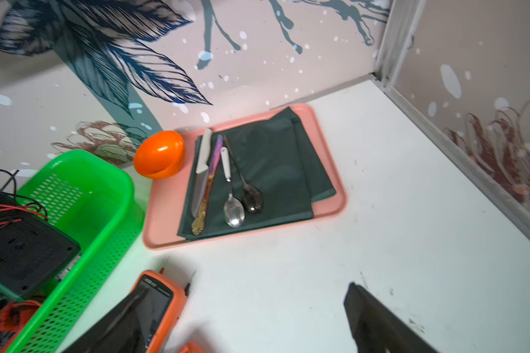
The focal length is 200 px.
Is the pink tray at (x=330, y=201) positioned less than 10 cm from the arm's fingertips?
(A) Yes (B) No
B
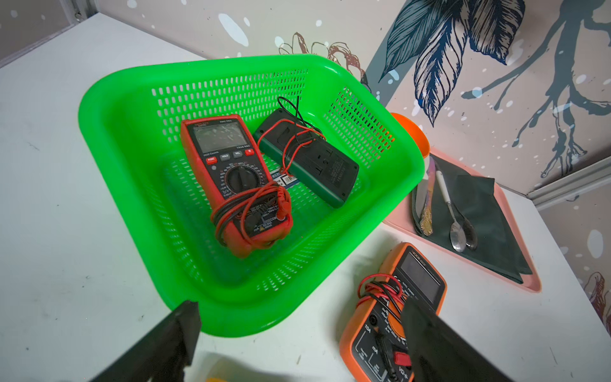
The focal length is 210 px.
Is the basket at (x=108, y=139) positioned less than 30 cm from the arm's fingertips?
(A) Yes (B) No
A
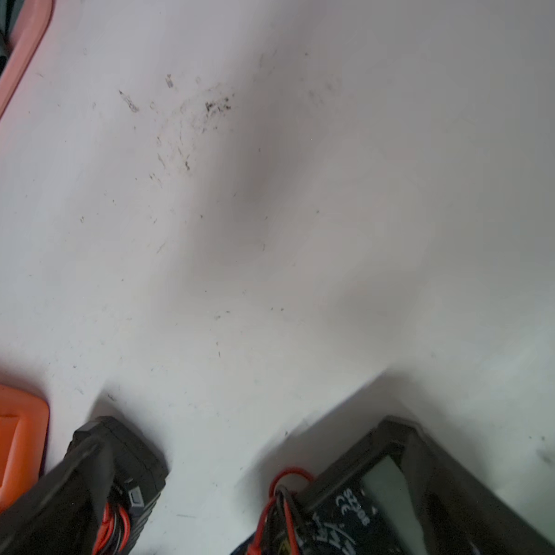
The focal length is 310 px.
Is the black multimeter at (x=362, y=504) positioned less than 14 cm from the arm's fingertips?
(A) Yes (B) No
A
